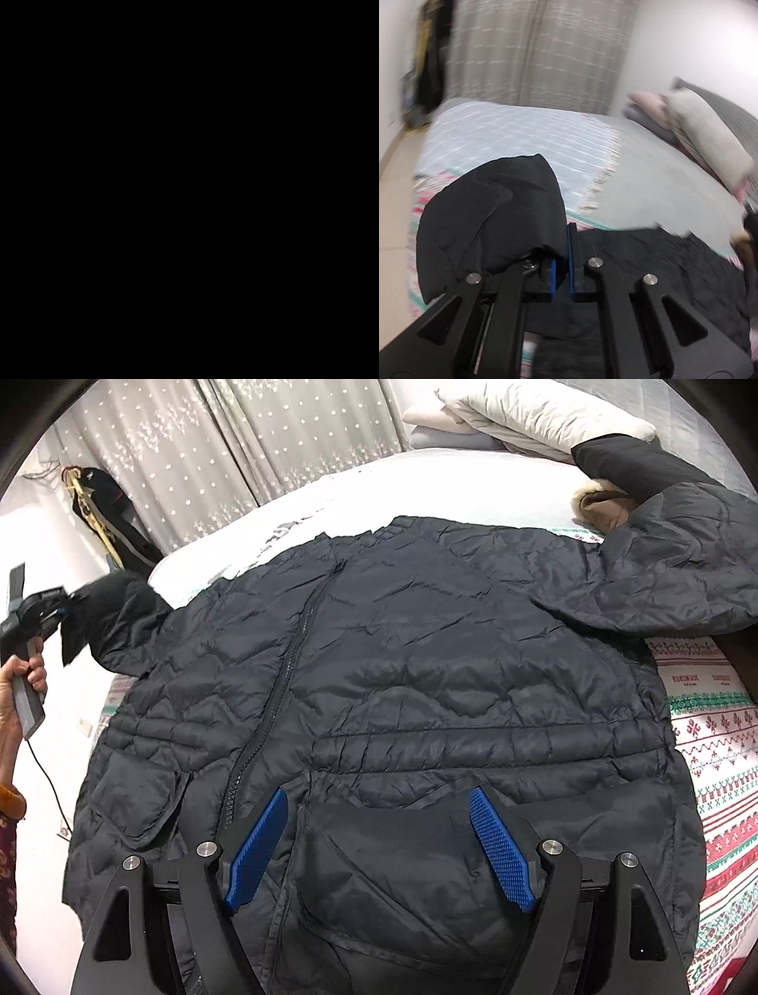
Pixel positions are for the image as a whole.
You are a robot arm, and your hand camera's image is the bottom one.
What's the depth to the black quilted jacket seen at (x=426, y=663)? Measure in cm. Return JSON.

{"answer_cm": 20.1}

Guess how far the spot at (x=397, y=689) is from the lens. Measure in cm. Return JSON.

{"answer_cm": 19.8}

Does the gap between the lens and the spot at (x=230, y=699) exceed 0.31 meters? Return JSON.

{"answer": false}

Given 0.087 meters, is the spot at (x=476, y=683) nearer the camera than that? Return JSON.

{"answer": false}

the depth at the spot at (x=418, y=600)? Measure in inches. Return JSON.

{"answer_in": 9.7}

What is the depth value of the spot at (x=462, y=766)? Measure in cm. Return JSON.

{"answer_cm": 16.2}

